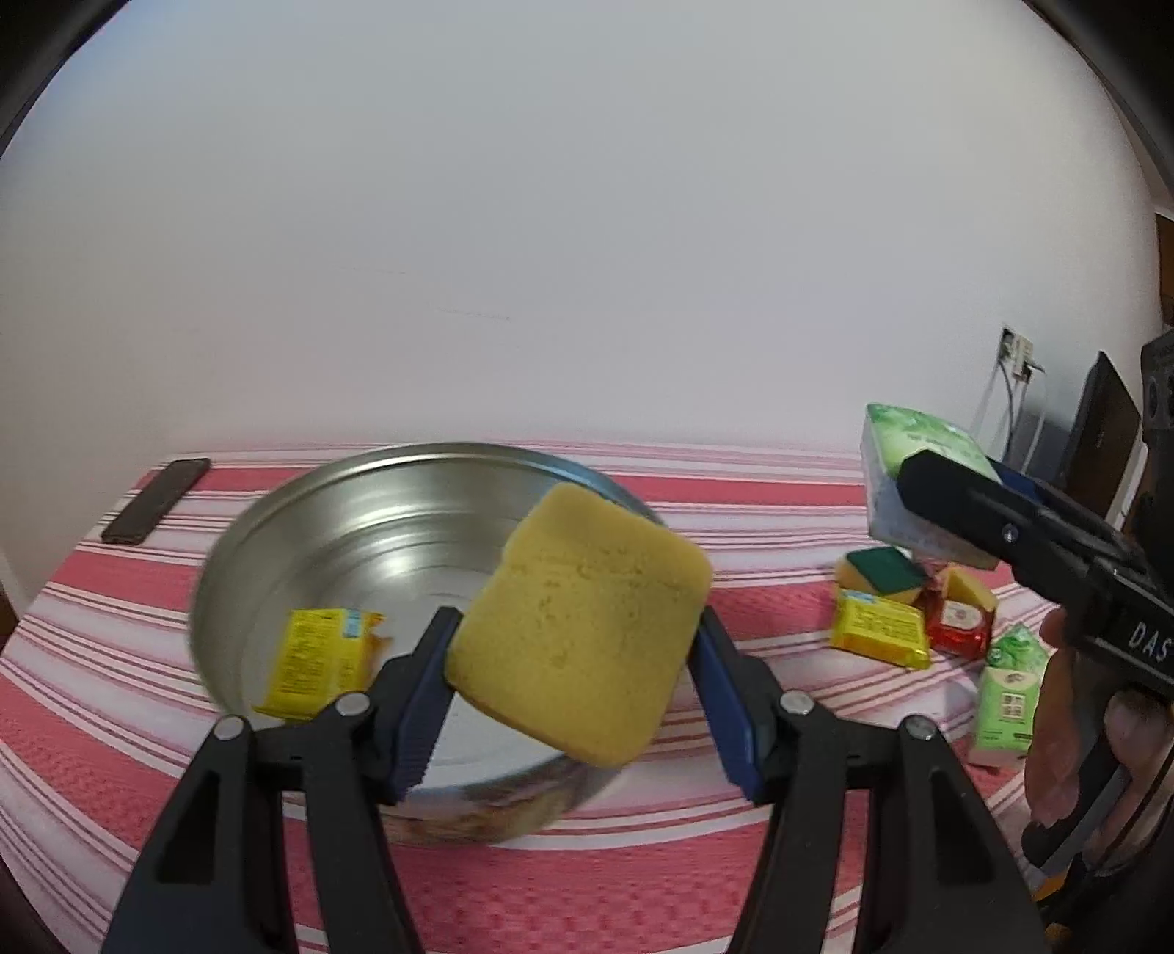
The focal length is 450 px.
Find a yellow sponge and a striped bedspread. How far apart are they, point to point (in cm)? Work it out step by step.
Yellow sponge: pixel (572, 647), depth ≈ 11.1 cm
Striped bedspread: pixel (560, 882), depth ≈ 13.3 cm
Difference across the image ≈ 11.7 cm
Depth difference = 13.3 − 11.1 = 2.2 cm
Straight-line distance = √(difference across the image² + depth difference²) = √(11.7² + 2.2²) = 11.9 cm
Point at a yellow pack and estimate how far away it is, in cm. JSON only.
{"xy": [874, 627], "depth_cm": 25.0}
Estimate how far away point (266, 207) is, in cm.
32.3
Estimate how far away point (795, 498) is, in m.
0.439
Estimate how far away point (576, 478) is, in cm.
30.7
